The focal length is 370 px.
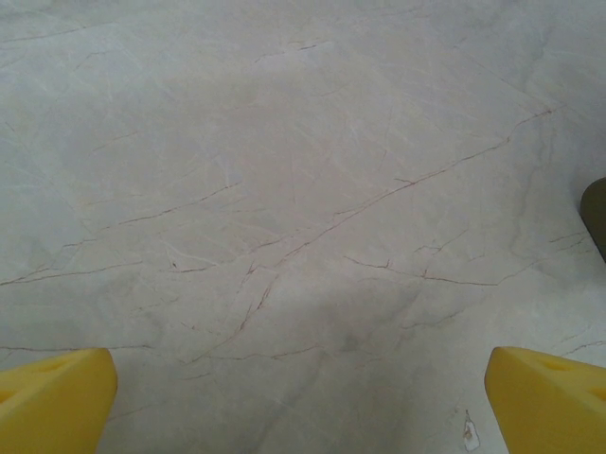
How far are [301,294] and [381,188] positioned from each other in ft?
0.181

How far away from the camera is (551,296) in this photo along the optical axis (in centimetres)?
14.5

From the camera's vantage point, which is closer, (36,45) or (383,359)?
(383,359)

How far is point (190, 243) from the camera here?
0.126m

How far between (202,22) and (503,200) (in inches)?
6.08

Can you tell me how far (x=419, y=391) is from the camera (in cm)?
12.2

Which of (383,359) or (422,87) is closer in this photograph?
(383,359)

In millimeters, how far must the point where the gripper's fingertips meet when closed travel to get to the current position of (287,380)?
26

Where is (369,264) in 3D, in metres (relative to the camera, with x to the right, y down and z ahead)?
(0.026, 0.013, 0.136)

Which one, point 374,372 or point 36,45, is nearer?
point 374,372

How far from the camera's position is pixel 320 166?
5.83 inches

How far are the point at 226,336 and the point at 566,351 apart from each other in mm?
125

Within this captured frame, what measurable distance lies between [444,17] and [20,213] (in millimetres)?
218

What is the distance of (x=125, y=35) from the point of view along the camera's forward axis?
0.155 meters

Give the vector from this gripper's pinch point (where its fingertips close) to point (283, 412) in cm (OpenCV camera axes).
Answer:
(-0.5, 2.1, 1.9)

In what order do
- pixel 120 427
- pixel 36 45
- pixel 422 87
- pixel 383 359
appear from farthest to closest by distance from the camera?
pixel 422 87, pixel 36 45, pixel 383 359, pixel 120 427

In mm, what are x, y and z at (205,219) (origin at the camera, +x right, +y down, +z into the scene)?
(-32, -3, 130)

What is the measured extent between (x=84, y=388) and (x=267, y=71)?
136mm

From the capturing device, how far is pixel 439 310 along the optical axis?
134 millimetres

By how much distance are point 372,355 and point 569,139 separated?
151 millimetres

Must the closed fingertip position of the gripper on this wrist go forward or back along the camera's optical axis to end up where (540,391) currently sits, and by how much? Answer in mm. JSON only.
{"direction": "back", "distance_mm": 19}

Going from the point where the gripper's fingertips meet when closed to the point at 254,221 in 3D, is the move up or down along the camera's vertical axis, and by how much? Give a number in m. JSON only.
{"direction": "up", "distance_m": 0.037}

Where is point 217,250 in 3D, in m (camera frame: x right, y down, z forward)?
(-0.027, 0.008, 0.127)

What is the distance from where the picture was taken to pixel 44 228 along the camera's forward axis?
119mm

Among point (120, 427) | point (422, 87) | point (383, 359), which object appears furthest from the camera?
point (422, 87)

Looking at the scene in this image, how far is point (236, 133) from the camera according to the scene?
5.76 inches

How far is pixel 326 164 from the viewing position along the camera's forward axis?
0.488 feet
